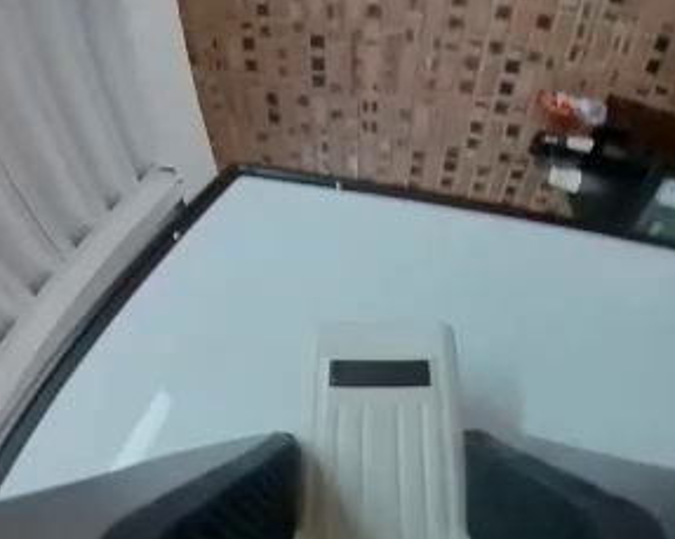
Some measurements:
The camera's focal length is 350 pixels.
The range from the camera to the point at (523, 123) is 103 centimetres.
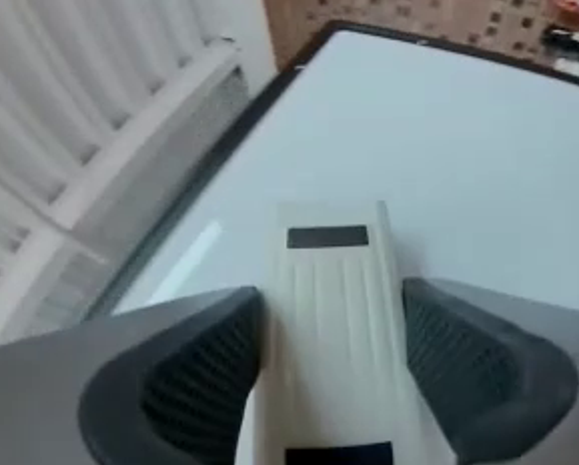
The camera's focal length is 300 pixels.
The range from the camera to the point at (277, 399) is 12 centimetres.
